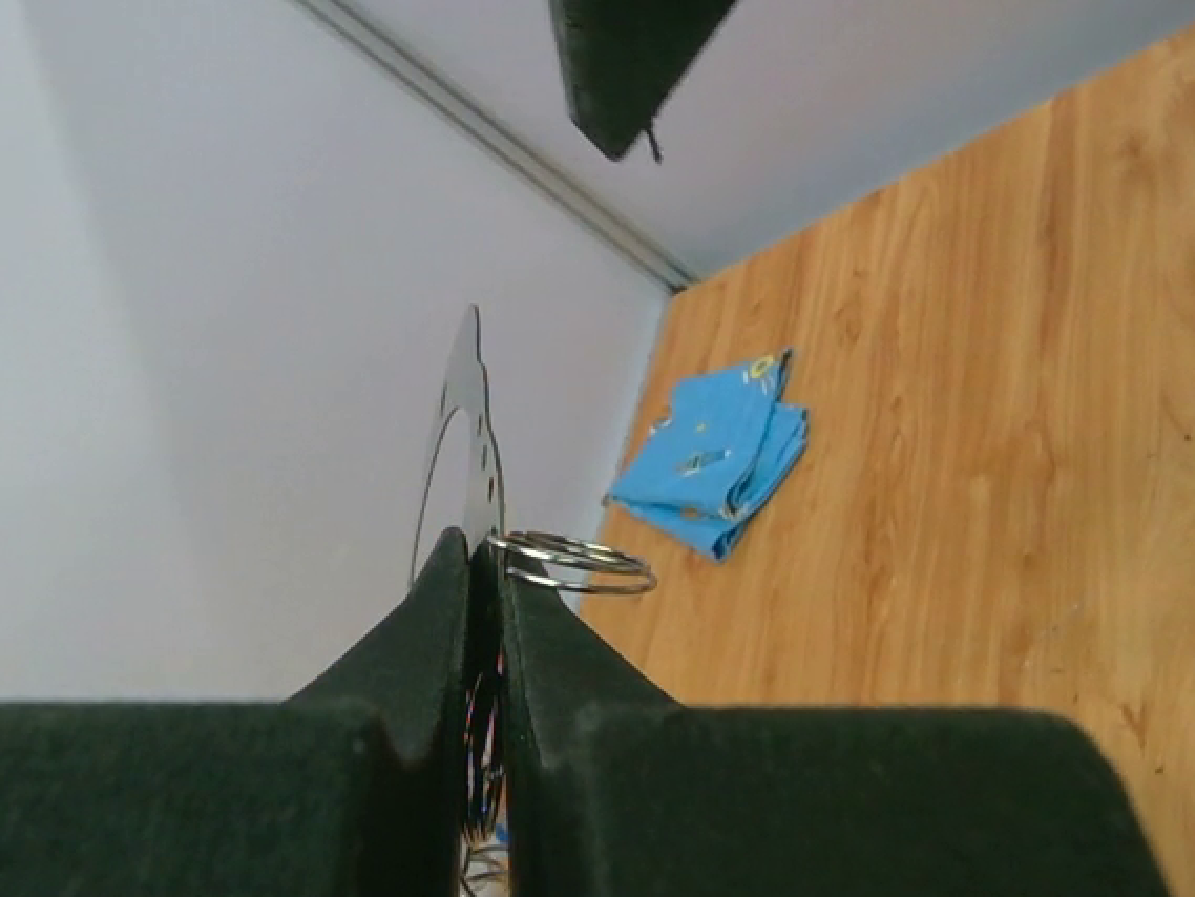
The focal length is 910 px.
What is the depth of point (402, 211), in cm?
93.7
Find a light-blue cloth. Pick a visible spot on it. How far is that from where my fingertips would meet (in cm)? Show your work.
Where the fingertips would meet: pixel (490, 542), depth ≈ 14.9 cm
Light-blue cloth: pixel (717, 456), depth ≈ 80.2 cm
Forward = object depth - fingertip depth = 80.2 - 14.9 = 65.3 cm
Right of the fingertips ≈ 19.7 cm
Down from the fingertips ≈ 0.6 cm
Straight-line distance = sqrt(forward^2 + right^2 + down^2) = sqrt(65.3^2 + 19.7^2 + 0.6^2) = 68.2 cm
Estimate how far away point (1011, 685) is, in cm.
49.8
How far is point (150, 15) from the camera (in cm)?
84.2
